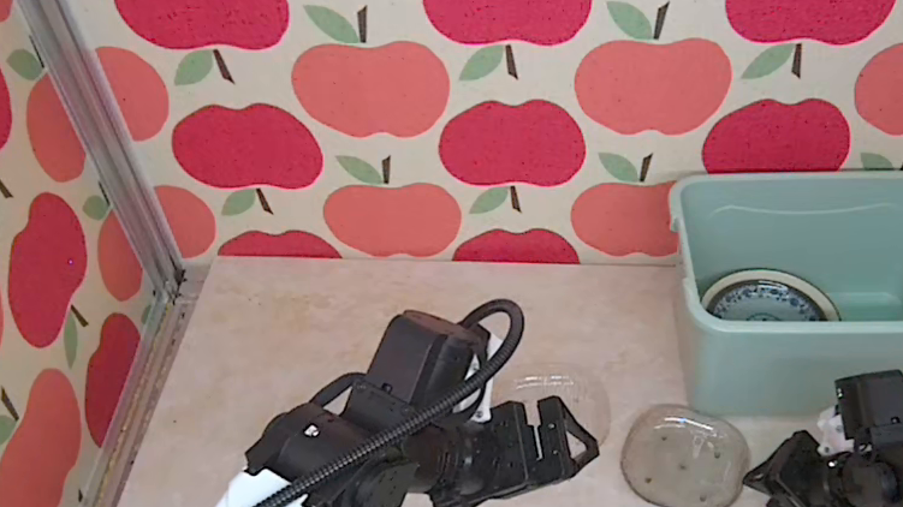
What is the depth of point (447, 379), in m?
0.590
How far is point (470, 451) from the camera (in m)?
0.643
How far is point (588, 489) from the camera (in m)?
1.016
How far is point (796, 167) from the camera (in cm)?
115.8
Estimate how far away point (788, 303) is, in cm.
113.2
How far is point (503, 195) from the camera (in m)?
1.179
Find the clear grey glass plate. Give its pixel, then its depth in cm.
(679, 458), 104.7 cm
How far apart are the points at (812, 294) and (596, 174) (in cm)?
31.8
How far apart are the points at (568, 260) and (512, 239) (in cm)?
8.6
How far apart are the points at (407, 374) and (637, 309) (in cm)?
67.5
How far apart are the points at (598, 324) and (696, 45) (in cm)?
37.2
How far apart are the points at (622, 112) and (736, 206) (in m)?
0.184
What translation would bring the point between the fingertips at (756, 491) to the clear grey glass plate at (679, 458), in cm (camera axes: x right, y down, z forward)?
-7.5, -2.9, 6.9
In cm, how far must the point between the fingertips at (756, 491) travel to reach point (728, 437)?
9.1
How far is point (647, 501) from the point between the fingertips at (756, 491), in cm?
12.1
